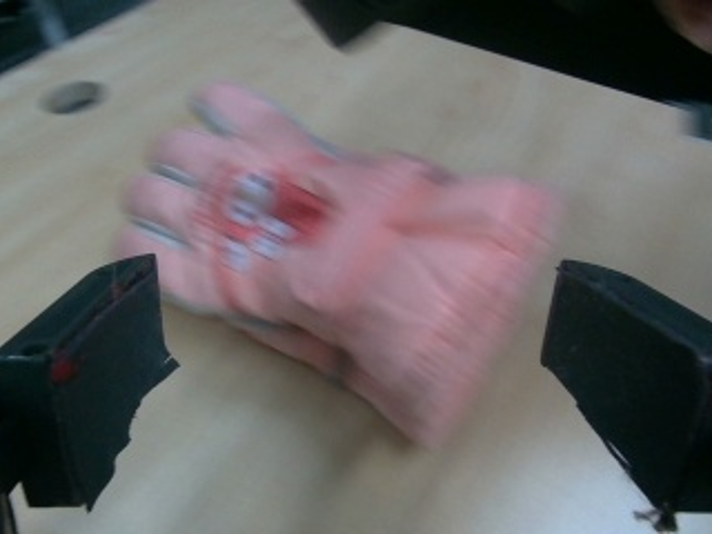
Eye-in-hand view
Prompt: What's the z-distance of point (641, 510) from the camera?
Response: approximately 8.1in

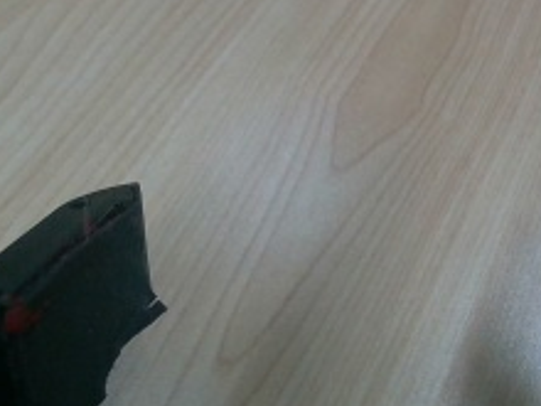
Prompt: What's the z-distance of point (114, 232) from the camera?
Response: approximately 3.5in

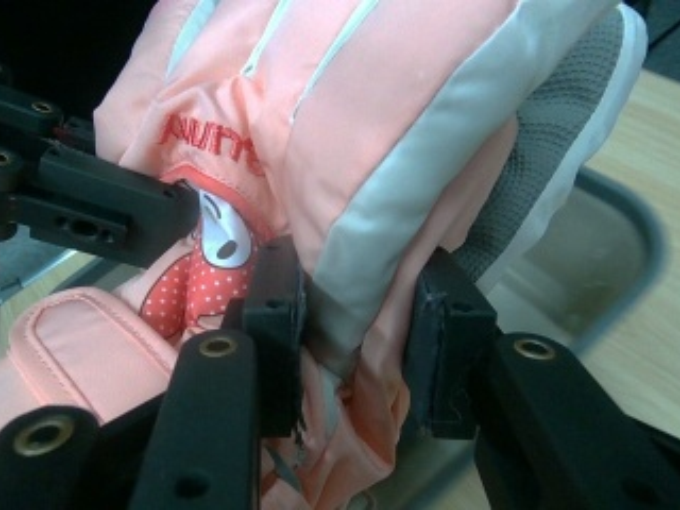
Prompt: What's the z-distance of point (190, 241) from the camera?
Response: approximately 3.8in

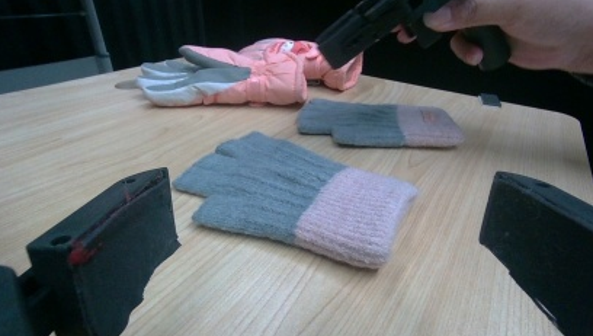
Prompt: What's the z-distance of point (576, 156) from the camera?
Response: approximately 11.3in

